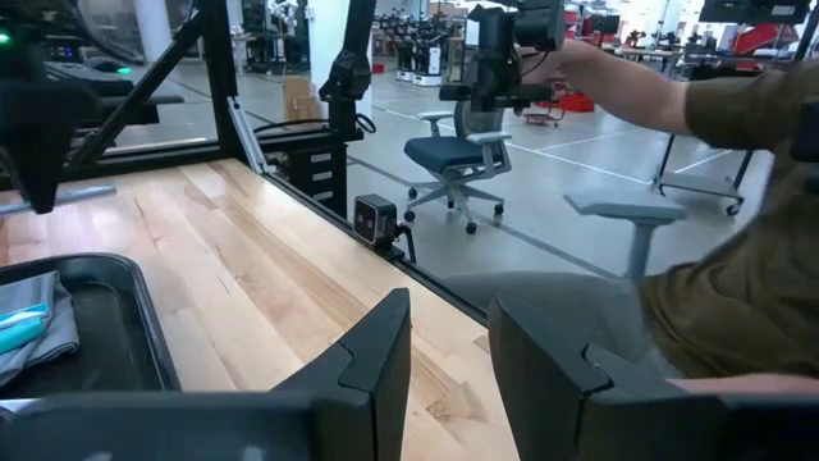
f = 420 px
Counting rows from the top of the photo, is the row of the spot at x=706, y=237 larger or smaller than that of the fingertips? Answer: The row number is smaller for the spot at x=706, y=237.
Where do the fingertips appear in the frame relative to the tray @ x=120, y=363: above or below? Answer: In the frame, the fingertips are above the tray @ x=120, y=363.
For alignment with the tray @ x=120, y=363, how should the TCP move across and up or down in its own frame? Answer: Depth aside, aligning with the tray needs a move of 22.7 cm to the left and 13.7 cm down.
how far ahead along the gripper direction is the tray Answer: Counting only the direction the gripper points, the tray is ahead of the jaw tips by 15.5 cm.
